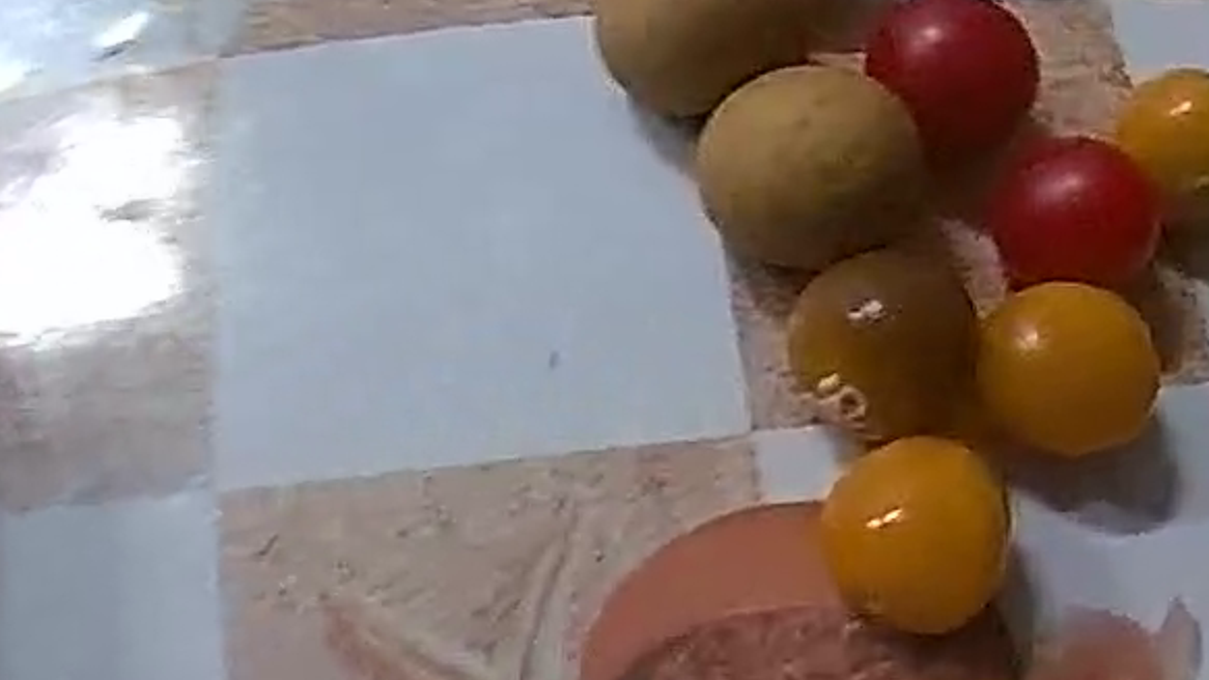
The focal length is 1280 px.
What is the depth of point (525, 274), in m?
0.158
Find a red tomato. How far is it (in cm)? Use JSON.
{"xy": [1079, 208], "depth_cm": 14.7}
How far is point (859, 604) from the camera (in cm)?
14.0
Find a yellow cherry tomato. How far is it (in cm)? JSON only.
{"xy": [917, 525], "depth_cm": 13.4}
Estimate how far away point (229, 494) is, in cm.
14.8
